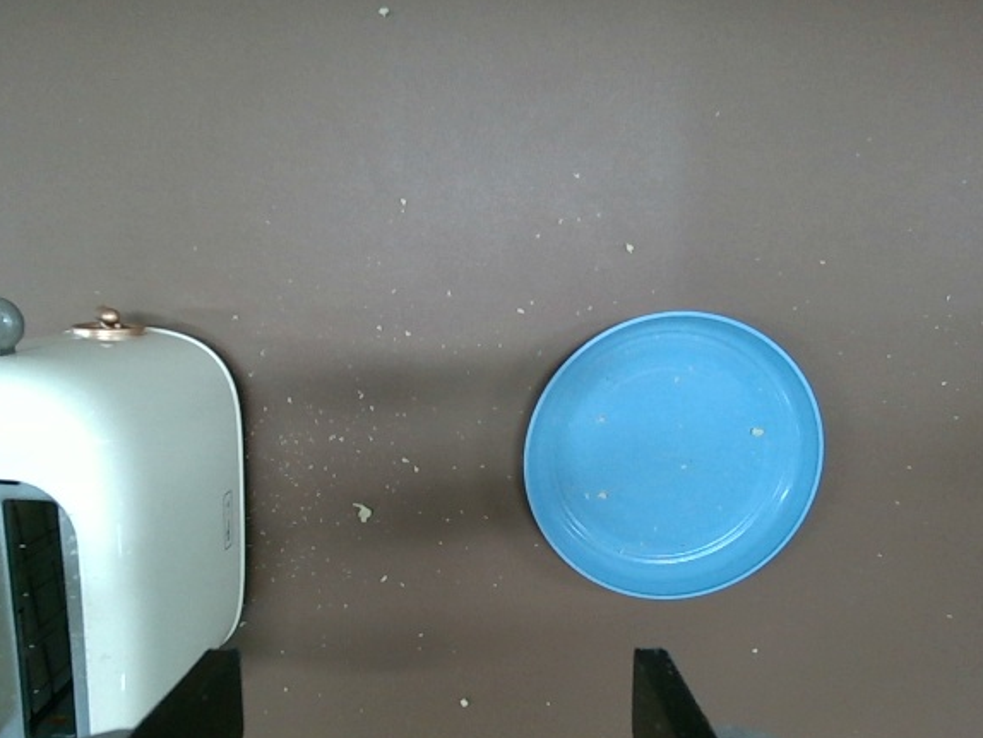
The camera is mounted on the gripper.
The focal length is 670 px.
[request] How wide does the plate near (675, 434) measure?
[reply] Around 200 mm.
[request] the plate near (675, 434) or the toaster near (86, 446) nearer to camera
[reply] The toaster.
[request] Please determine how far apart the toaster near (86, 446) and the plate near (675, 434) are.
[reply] Around 347 mm.
